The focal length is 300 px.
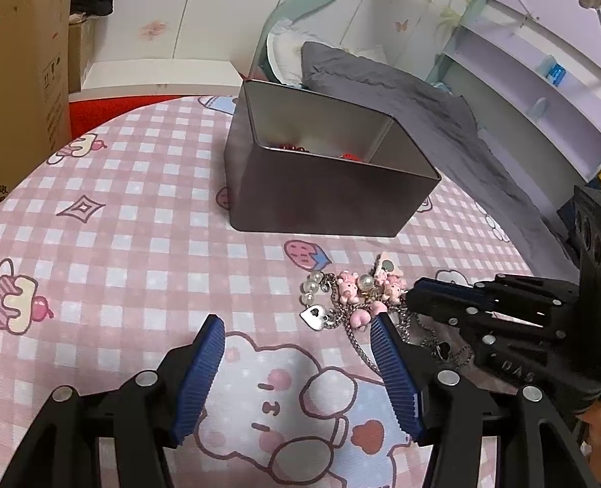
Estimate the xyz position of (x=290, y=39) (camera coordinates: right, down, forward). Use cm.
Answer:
(-3.9, -88.8, 110.9)

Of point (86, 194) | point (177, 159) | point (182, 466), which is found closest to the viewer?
point (182, 466)

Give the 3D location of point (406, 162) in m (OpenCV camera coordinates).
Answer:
(0.090, -0.068, 0.241)

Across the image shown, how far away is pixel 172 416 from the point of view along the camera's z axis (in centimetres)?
6.5

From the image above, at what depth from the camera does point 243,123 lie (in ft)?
0.590

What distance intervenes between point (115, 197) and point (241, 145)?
92mm

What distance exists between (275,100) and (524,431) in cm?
24.5

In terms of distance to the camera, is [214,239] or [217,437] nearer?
[217,437]

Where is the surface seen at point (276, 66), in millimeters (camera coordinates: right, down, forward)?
(-95, -717, 1082)

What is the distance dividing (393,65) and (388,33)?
218 mm

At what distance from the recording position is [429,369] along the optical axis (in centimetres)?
7.8

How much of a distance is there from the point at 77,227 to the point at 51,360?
8.4 cm

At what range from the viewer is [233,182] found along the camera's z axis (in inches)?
7.68

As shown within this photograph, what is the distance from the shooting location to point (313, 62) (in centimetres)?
104.3

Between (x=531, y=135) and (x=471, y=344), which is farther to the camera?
(x=531, y=135)

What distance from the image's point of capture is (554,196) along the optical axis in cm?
111.7

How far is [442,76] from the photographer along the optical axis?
5.314ft

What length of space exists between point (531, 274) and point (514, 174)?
1.372 meters

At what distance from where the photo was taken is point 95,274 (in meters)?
0.141

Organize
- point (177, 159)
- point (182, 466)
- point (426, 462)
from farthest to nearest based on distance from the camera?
point (177, 159) > point (426, 462) > point (182, 466)

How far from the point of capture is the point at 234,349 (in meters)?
0.148

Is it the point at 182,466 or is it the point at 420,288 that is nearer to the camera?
the point at 182,466

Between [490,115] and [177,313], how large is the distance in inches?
73.30
